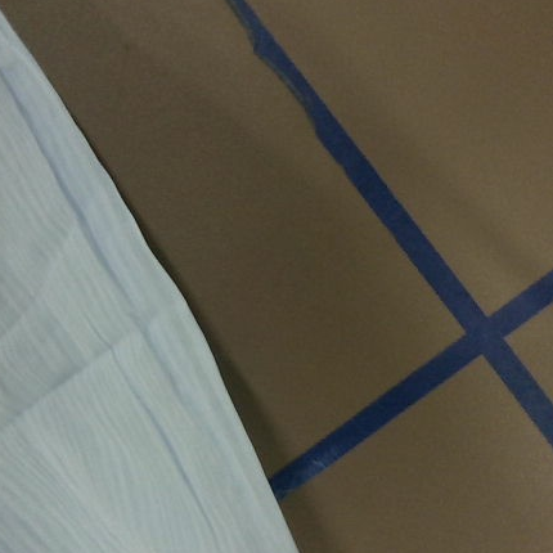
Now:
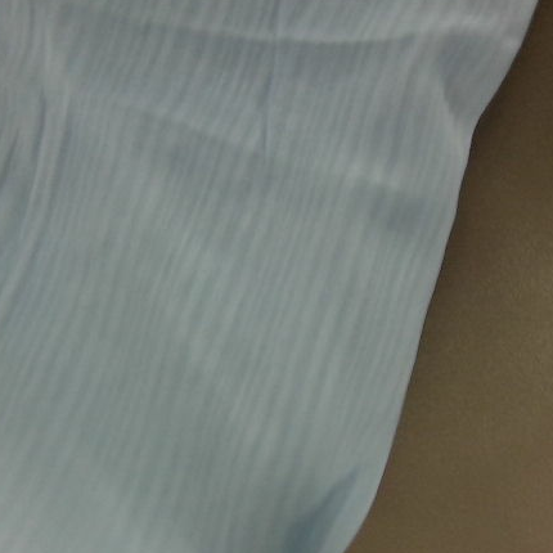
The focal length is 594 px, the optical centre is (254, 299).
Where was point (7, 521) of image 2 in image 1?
out of view
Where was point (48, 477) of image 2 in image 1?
out of view
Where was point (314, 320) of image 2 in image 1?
out of view
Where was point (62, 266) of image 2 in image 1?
out of view
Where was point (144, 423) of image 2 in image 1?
out of view
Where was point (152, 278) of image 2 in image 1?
out of view
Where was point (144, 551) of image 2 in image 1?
out of view
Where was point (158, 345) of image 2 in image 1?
out of view
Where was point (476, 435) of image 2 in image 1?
out of view
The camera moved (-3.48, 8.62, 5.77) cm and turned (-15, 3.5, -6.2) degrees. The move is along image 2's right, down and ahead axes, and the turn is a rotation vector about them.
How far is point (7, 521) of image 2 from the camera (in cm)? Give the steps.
Match in image 1: out of view, so can't triangulate
Estimated depth ~ 18.7 cm
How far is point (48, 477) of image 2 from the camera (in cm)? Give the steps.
Match in image 1: out of view, so can't triangulate
Estimated depth ~ 18.9 cm
